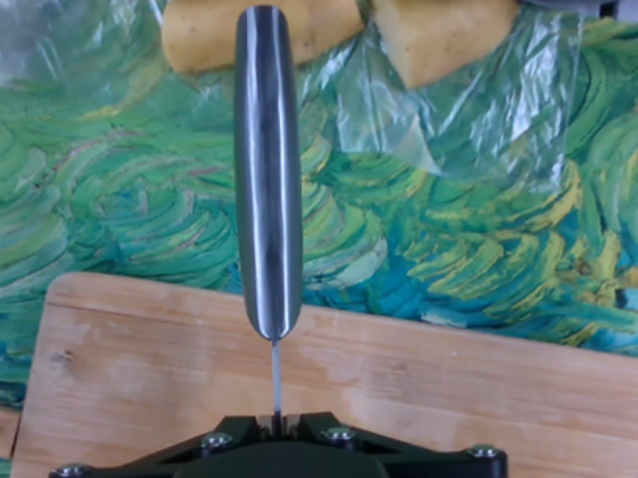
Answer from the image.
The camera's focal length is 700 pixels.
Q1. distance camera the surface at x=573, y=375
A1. about 35.0 centimeters

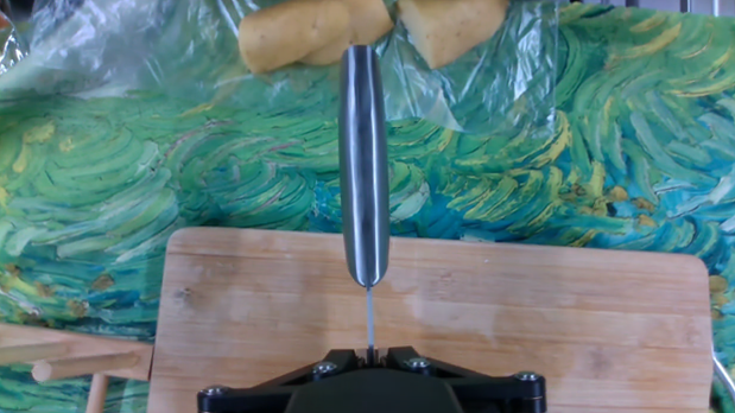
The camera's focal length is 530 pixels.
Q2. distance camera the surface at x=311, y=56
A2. about 37.8 centimeters

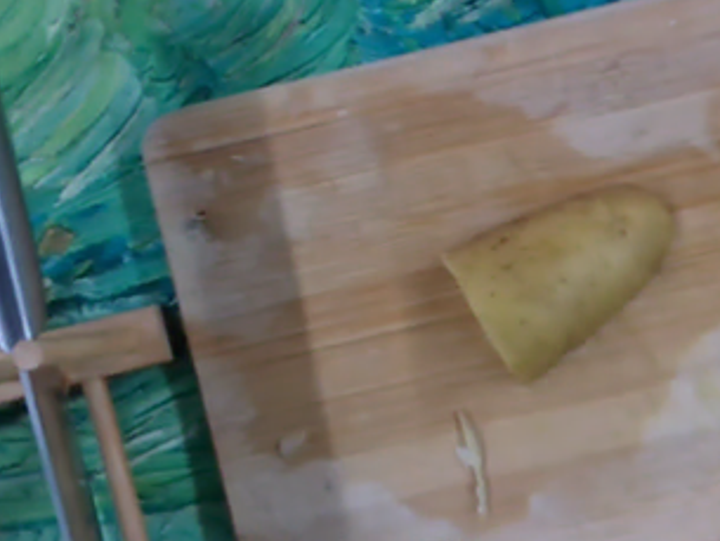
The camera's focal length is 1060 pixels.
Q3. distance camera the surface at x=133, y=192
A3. about 41.7 centimeters

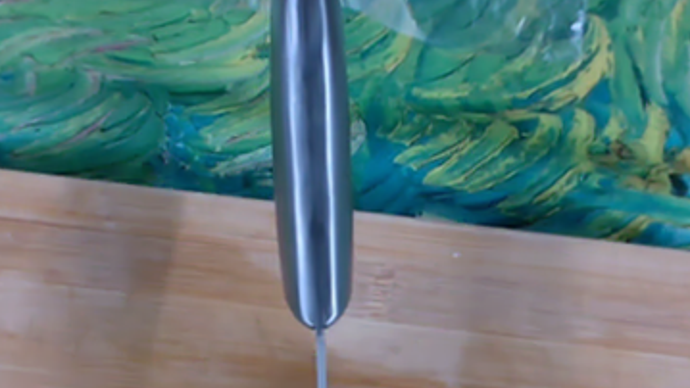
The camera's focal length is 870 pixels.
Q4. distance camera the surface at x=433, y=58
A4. about 34.5 centimeters

